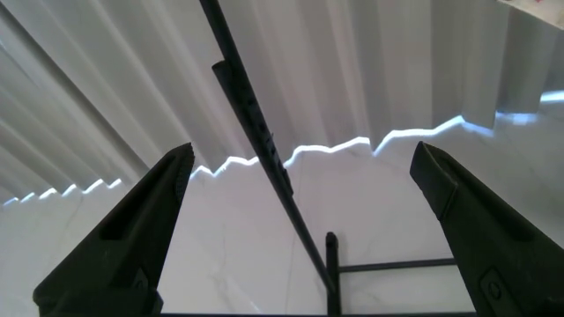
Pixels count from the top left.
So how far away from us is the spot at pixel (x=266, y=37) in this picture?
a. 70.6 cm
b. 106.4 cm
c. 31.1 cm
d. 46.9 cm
b
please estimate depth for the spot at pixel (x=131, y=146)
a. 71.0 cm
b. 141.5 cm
b
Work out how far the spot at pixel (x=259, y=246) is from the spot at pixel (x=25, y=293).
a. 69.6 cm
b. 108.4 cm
b
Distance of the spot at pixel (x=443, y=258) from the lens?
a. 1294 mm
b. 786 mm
b
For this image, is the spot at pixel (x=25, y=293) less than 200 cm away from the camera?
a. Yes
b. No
a
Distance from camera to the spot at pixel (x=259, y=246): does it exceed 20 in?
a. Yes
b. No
a
